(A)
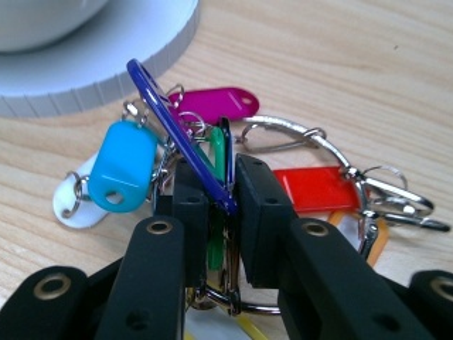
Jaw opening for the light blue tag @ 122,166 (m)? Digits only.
0.020

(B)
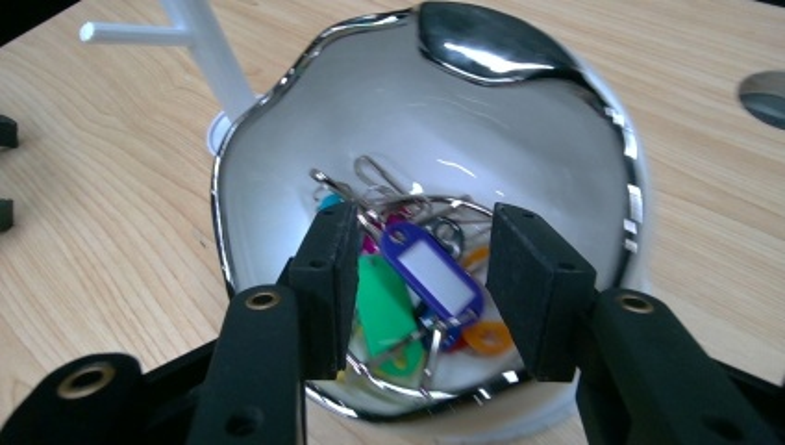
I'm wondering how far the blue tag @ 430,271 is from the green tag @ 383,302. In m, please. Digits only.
0.021

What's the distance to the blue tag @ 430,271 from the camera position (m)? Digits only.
0.146

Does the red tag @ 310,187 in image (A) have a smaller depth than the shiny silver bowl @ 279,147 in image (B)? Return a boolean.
True

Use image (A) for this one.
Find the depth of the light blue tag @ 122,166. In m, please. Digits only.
0.095

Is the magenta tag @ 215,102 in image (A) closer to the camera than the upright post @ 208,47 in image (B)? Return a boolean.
True

